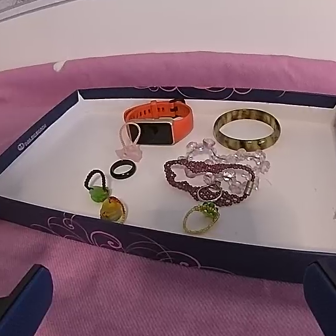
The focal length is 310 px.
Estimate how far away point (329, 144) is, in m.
0.25
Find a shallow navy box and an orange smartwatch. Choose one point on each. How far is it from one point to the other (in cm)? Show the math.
Shallow navy box: at (53, 223), depth ≈ 20.0 cm
Orange smartwatch: at (160, 120), depth ≈ 26.8 cm
Offset across the image ≈ 10.8 cm
Depth offset = 26.8 − 20.0 = 6.8 cm
Straight-line distance = √(offset across the image² + depth offset²) = √(10.8² + 6.8²) = 12.8 cm
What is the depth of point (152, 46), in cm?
38.3
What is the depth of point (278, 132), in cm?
26.2
